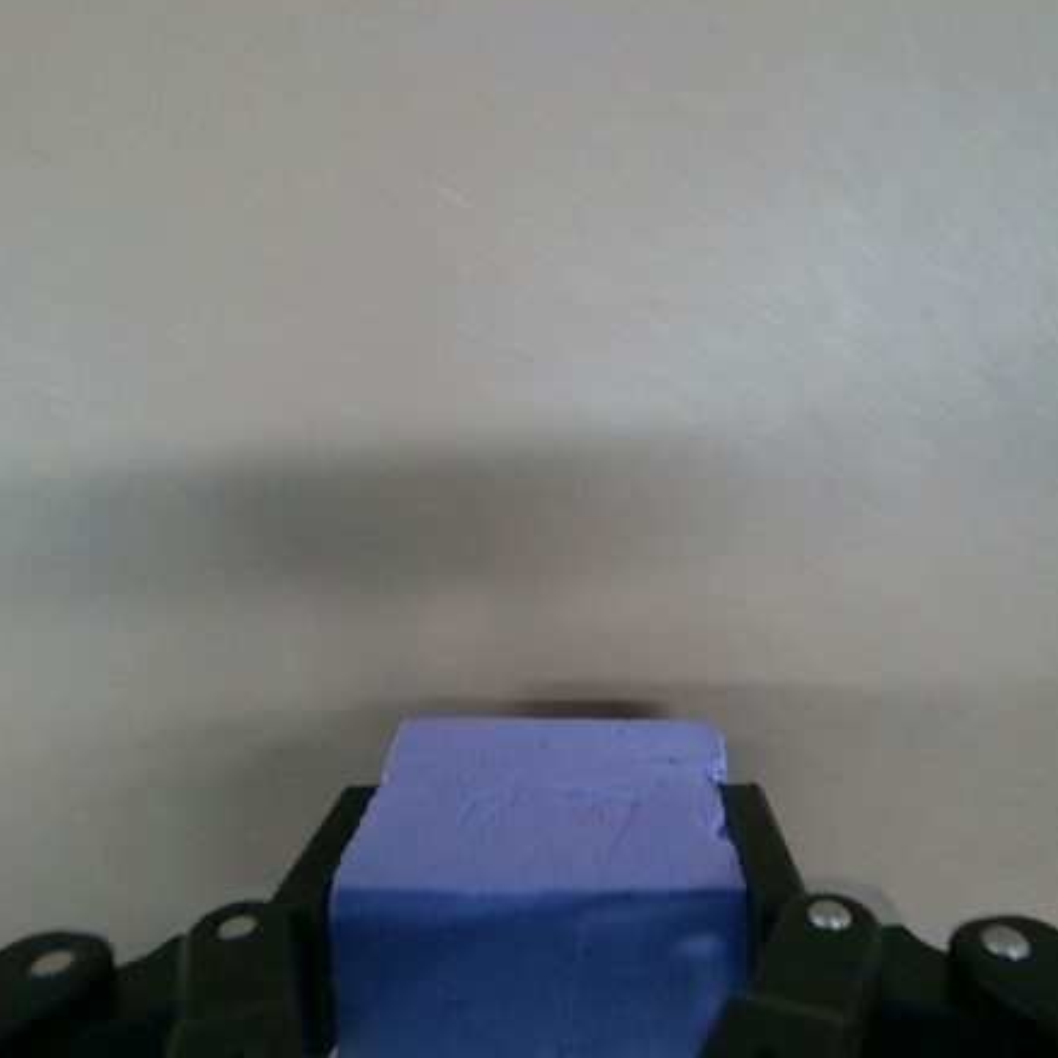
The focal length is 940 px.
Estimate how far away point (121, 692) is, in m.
0.199
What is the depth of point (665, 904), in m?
0.121
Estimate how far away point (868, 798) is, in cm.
19.9
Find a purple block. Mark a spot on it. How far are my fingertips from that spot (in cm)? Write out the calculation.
Where the fingertips would meet: at (555, 822), depth ≈ 16.4 cm
Purple block: at (539, 887), depth ≈ 12.1 cm
Ahead = object depth - fingertip depth = 12.1 - 16.4 = -4.3 cm
Right of the fingertips ≈ 0.1 cm
Down from the fingertips ≈ -0.7 cm
Total distance = sqrt(ahead^2 + right^2 + down^2) = sqrt((-4.3)^2 + 0.1^2 + (-0.7)^2) = 4.4 cm
